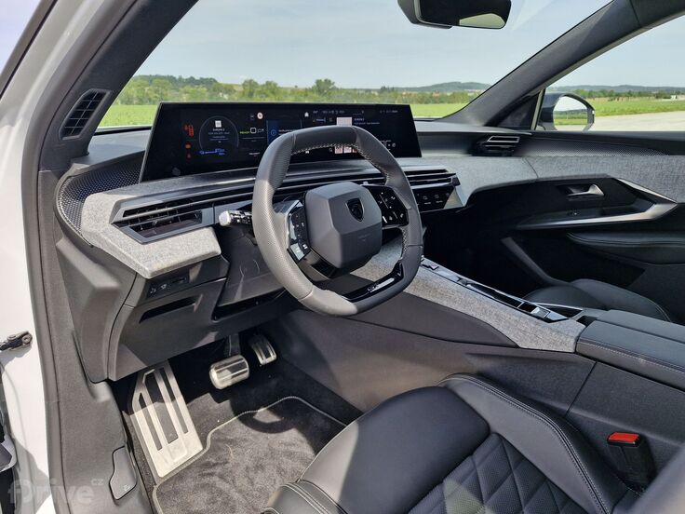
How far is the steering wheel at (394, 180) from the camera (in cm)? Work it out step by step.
Endpoints: (337, 125), (337, 316)
Physical size ≈ 32.8 cm
Apparent size = 316 - 125 = 191 px
Focal length ≈ 450 px
Distance from the camera = focal length * physical size / apparent size = 450 * 32.8 / 191 = 77.3 cm
